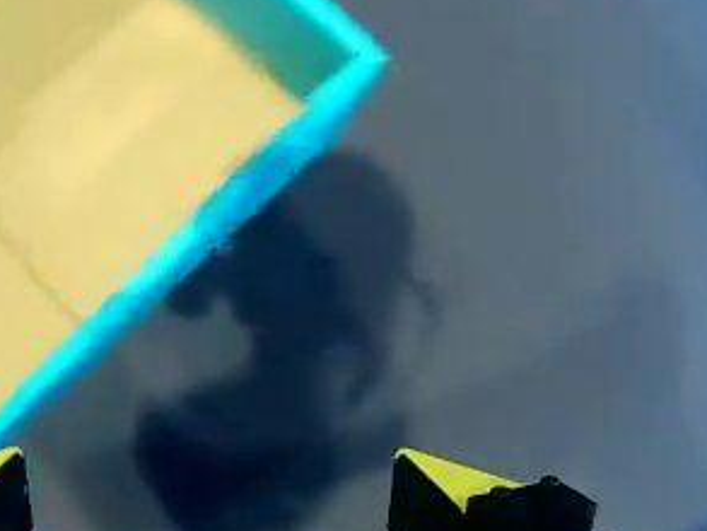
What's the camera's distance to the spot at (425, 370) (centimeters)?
35.6cm
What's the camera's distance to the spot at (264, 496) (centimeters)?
34.1cm
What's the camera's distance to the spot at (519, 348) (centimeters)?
36.9cm
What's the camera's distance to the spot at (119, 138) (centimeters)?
30.3cm
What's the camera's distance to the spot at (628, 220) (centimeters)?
38.3cm
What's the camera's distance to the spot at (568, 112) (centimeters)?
36.6cm
